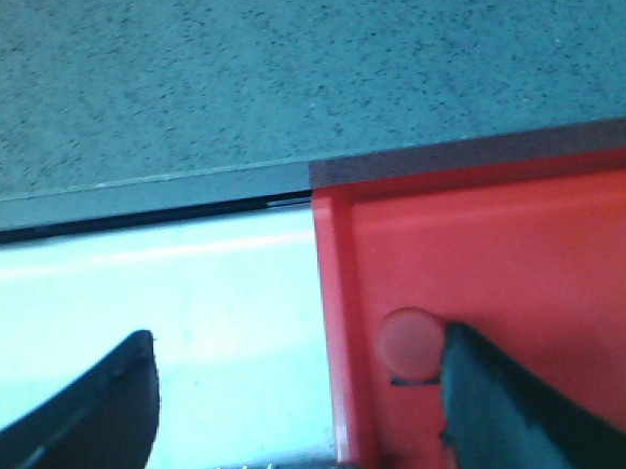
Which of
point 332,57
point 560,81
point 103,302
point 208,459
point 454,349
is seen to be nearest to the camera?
point 454,349

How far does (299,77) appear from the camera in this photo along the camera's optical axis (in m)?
0.303

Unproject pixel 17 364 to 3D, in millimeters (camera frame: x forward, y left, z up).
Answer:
(379, 211, -93)

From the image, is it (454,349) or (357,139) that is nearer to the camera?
(454,349)

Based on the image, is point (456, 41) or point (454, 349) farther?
point (456, 41)

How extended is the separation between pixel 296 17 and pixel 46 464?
0.295 metres

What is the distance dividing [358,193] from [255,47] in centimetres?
11.2

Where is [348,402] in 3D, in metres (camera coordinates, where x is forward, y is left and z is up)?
(0.308, -0.020, -0.096)

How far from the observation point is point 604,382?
1.051ft

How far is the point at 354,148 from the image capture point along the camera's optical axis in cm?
28.5

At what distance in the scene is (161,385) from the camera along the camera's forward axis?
36.0 centimetres

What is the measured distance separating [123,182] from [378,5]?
17.9cm

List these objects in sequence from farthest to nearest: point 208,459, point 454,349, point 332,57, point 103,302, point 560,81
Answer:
point 103,302 > point 208,459 > point 332,57 > point 560,81 > point 454,349

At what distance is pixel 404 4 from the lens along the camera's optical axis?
1.005ft

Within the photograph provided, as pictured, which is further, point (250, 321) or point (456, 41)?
point (250, 321)

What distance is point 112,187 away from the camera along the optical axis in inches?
11.88

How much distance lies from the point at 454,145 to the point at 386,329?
0.338ft

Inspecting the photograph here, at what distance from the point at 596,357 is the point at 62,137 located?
0.344 m

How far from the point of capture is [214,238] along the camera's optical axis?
385mm

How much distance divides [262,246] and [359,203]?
75 mm

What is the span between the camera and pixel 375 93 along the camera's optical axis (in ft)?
0.961

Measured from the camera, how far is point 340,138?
0.946ft

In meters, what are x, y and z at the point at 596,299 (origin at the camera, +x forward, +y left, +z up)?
(0.334, -0.173, -0.039)
